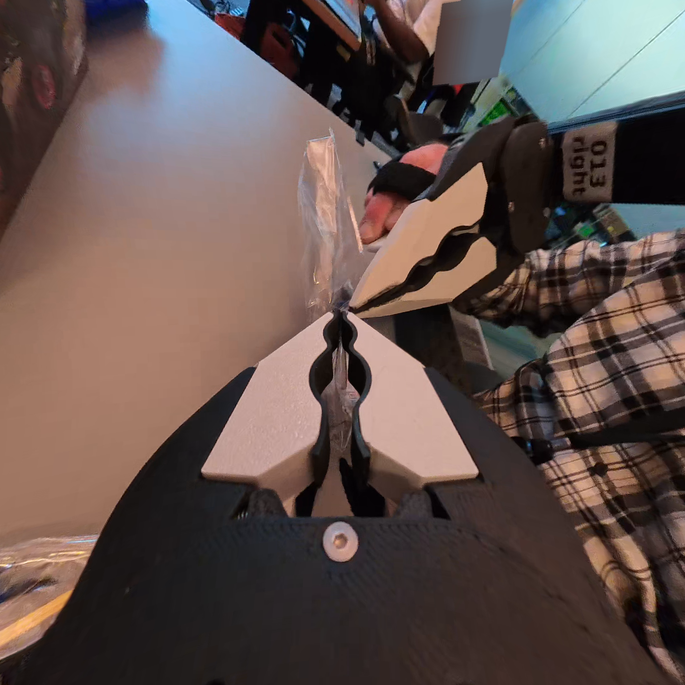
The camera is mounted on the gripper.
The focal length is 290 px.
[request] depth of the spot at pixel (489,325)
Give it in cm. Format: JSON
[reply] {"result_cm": 230}
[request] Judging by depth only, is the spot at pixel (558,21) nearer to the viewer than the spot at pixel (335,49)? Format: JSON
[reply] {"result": false}
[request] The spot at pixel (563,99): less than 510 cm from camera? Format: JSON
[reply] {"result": true}
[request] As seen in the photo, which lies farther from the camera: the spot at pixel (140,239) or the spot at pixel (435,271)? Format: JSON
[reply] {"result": "spot at pixel (140,239)"}
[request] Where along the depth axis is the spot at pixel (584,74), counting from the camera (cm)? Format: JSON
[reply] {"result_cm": 201}
